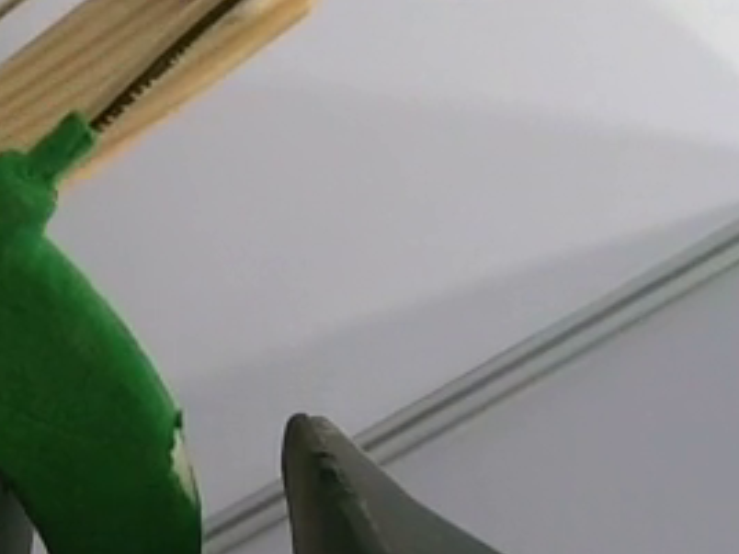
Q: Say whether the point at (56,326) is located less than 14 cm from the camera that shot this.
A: Yes
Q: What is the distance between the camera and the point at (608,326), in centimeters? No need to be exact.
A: Roughly 100 cm from the viewpoint.
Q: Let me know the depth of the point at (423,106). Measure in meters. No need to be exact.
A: About 0.67 m.
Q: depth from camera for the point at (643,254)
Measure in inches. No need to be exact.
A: The point at (643,254) sits about 39 in away.
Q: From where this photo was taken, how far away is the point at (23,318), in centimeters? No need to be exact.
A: The point at (23,318) sits about 10 cm away.
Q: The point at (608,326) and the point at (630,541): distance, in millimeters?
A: Close to 188 mm.
